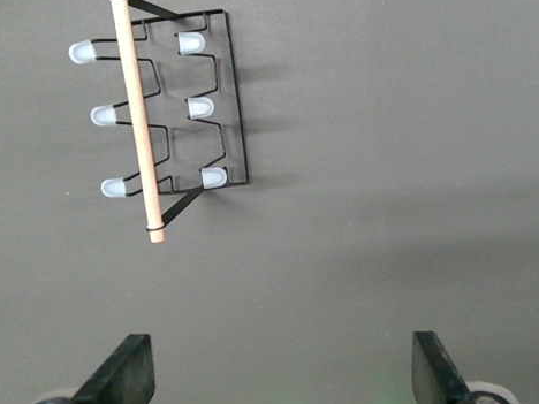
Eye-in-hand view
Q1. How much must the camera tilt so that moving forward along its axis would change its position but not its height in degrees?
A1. 74°

